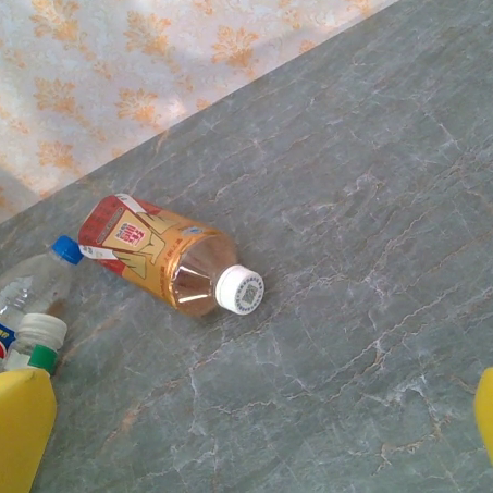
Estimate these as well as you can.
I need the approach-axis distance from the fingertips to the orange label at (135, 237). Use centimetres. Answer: 21.9 centimetres
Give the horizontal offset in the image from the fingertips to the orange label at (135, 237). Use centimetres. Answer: 9.7 centimetres to the left
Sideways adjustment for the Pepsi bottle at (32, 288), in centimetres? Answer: 21.6 centimetres to the left
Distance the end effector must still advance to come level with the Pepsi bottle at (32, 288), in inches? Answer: 10.4 inches
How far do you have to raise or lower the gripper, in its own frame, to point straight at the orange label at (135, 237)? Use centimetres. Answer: 7.6 centimetres down
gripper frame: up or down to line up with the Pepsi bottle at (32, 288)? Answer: down
